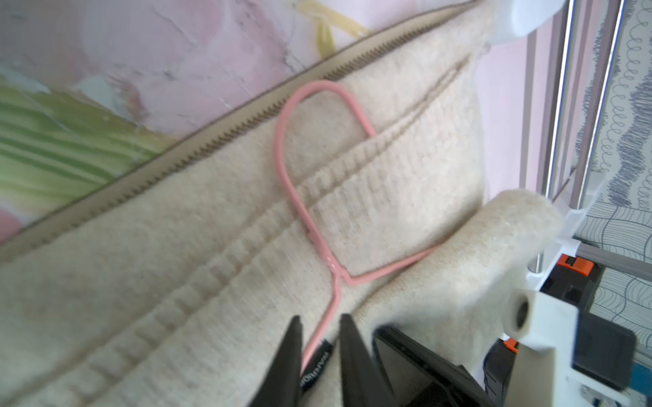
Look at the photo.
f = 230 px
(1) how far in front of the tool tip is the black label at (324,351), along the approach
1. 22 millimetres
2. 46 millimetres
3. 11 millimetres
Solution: 1
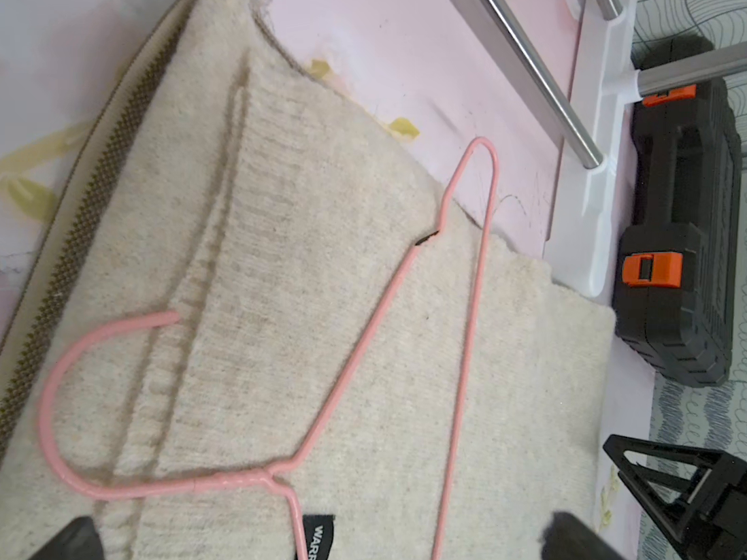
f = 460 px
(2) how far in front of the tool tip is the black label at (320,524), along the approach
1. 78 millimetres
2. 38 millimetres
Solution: 1
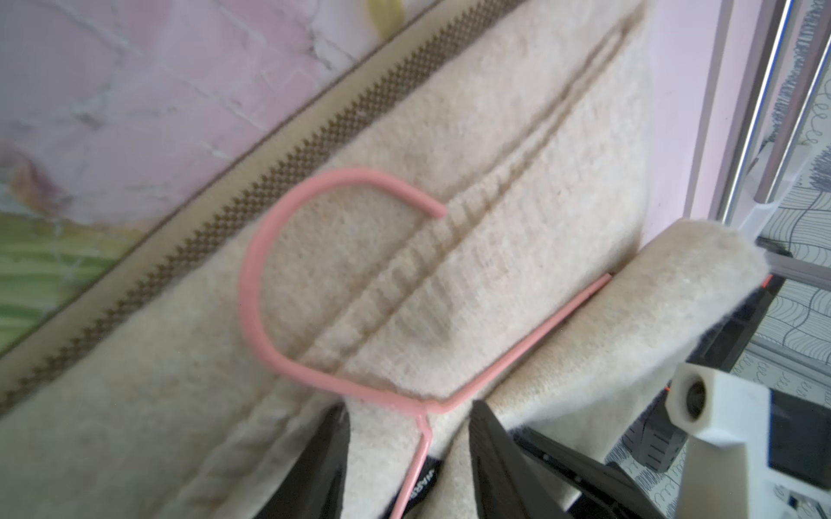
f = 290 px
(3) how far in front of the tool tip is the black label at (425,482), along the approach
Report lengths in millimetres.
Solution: 11 millimetres.
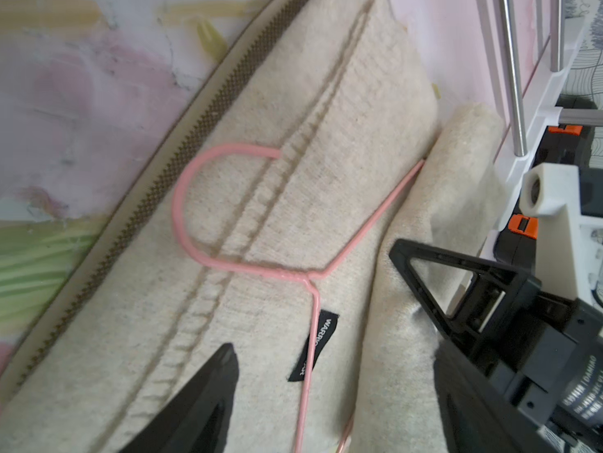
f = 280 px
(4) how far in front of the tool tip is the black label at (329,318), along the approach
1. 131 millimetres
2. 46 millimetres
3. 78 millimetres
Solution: 3
